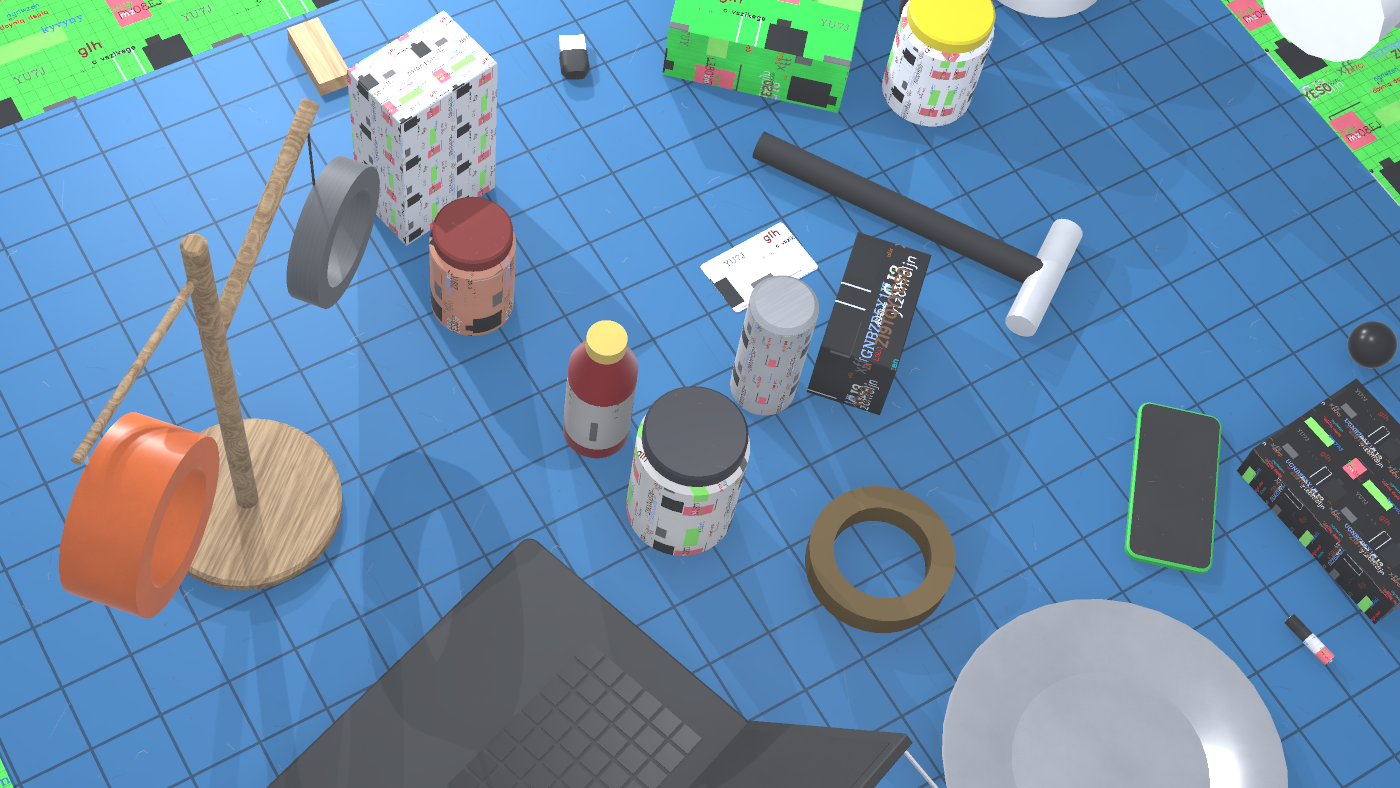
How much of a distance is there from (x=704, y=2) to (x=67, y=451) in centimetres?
64.7

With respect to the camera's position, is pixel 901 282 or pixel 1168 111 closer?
pixel 901 282

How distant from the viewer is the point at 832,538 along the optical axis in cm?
154.9

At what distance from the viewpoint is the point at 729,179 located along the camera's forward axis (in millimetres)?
1731

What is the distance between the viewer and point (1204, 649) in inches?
60.83

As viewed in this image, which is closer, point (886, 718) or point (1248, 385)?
point (886, 718)

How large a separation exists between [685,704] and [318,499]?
319 mm

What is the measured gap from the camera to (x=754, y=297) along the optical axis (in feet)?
4.98

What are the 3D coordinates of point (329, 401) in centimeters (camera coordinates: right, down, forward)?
(-29.1, 0.6, 158.9)

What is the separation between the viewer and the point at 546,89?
175.7 cm

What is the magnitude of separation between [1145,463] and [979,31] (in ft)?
1.26

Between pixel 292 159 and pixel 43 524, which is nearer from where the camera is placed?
pixel 292 159

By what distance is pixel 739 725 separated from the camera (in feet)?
4.86

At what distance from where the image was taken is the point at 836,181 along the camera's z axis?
5.620ft

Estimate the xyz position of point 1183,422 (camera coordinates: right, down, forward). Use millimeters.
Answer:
(394, 23, 1650)

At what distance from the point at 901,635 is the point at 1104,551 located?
0.602 ft

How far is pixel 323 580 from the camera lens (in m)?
1.52
